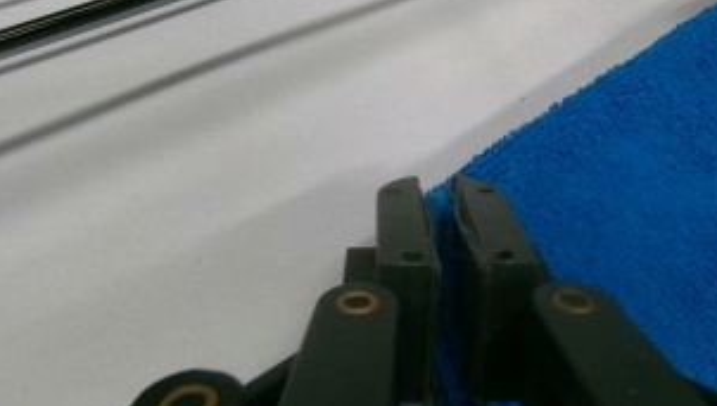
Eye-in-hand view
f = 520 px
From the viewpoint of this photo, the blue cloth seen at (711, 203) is 11.3 cm away.
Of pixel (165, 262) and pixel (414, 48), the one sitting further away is pixel (414, 48).
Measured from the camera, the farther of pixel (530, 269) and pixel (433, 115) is pixel (433, 115).
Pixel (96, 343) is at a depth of 10.1 cm.
